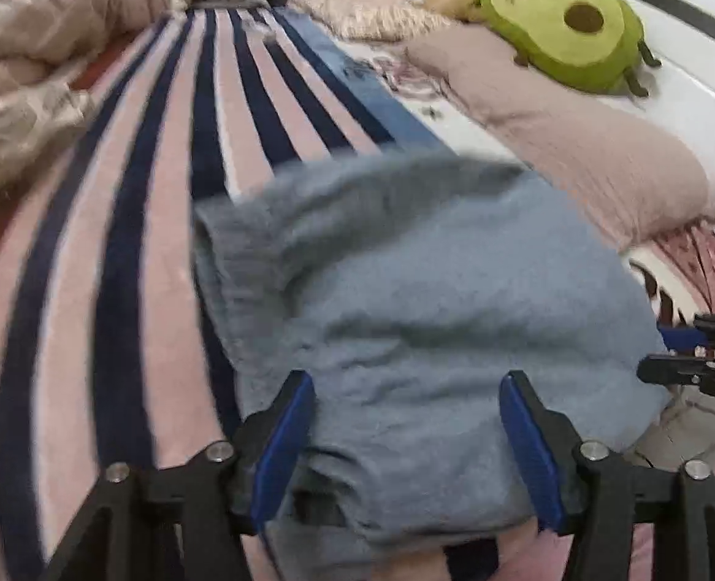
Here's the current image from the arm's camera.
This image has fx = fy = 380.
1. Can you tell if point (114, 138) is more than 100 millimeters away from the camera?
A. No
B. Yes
B. Yes
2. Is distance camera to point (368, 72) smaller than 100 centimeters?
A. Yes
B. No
A. Yes
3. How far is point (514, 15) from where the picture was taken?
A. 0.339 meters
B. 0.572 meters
B. 0.572 meters
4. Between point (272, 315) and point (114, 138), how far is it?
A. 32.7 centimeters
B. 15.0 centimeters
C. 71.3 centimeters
A. 32.7 centimeters
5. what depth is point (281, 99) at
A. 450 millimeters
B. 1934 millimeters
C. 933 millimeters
A. 450 millimeters
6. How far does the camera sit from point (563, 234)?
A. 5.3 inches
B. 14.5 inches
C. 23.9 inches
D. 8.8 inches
D. 8.8 inches
